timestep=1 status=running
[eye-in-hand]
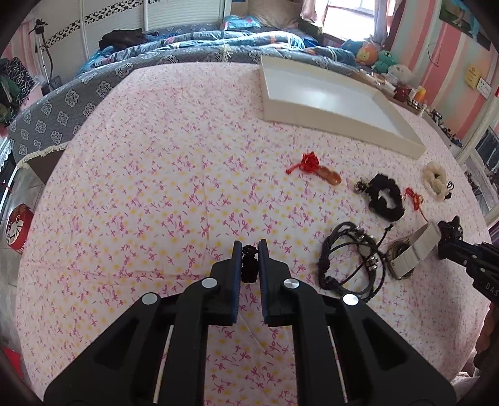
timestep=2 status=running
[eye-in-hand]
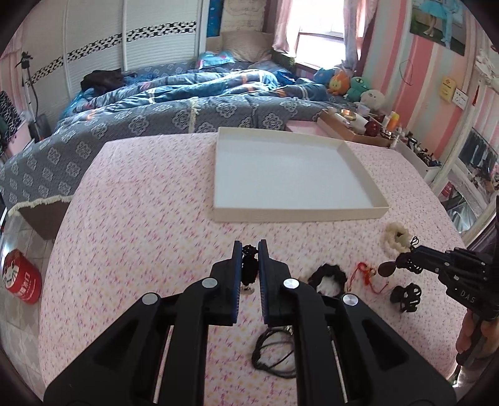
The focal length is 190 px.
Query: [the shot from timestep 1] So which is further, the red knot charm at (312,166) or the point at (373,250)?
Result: The red knot charm at (312,166).
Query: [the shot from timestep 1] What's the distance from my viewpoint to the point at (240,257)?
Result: 10.2 cm.
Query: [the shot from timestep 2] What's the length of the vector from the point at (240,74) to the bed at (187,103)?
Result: 76.1 cm.
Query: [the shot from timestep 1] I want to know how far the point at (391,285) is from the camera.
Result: 13.7 cm.
